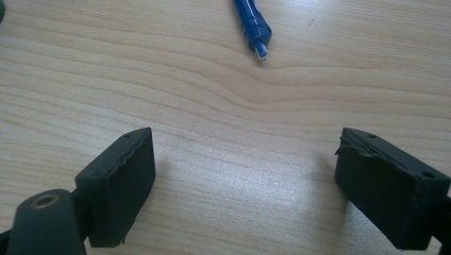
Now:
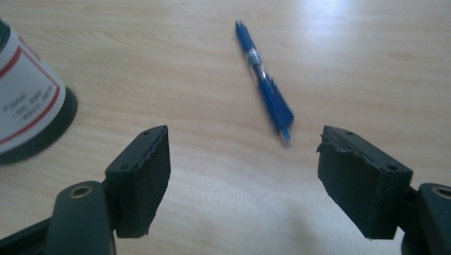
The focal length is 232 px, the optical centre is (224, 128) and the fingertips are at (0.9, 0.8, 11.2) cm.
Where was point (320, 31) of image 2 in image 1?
out of view
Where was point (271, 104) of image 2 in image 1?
[247, 17]
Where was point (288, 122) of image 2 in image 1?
[265, 39]
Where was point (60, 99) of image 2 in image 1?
out of view
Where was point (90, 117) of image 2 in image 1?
[22, 25]
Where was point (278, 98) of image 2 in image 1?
[256, 15]
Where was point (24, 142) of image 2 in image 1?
out of view
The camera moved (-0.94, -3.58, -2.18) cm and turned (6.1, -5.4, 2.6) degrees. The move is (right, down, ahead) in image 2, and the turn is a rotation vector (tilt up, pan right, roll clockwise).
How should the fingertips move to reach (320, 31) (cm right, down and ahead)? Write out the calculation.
Same point in image 1: out of view, so can't triangulate
Depth ≈ 22.1 cm
Right of the camera ≈ 9.3 cm
Down from the camera ≈ -9.3 cm
Offset = (right, down, depth) - fingertips = (9.3, -9.3, 22.1) - (0.9, 0.8, 11.2) = (8.4, -10.1, 10.9) cm
Would closing now pinch that exact spot? no
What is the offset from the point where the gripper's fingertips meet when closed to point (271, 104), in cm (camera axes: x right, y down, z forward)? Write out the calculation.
Same point in image 1: (247, 17)
Lens distortion: small
With the camera's turn undone = (247, 17) rotated by (-6.1, 5.4, -2.6) degrees = (263, 43)
Parallax in y = 43 - 104 = -61 px
Pixels from centre = 43 - 128 = -85 px
Depth = (focal length × move down - pixels from centre × move ahead) / parallax = (232 × (-3.58) - (-85) × (-2.18)) / (-61) = (-830.56 - 185.3) / (-61) = -1015.86 / (-61) = 16.7 cm
Right of the camera = (x - centre x) × depth / focal length = (271 - 224) × 16.7 / 232 = 3.4 cm
Down from the camera = (y - centre y) × depth / focal length = (104 - 128) × 16.7 / 232 = -1.7 cm
Offset = (right, down, depth) - fingertips = (3.4, -1.7, 16.7) - (0.9, 0.8, 11.2) = (2.5, -2.5, 5.5) cm
Would closing now pinch that exact spot? no
